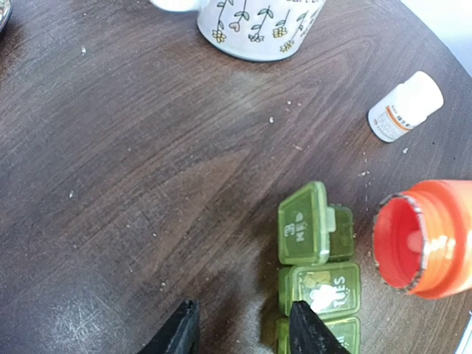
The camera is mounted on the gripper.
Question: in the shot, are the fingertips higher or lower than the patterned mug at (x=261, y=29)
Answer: The fingertips are lower in the shot.

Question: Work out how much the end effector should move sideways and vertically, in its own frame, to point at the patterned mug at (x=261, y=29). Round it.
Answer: 1 centimeter right / 12 centimeters up.

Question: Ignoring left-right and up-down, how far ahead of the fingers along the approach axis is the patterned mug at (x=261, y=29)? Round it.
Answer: Approx. 10 centimeters.

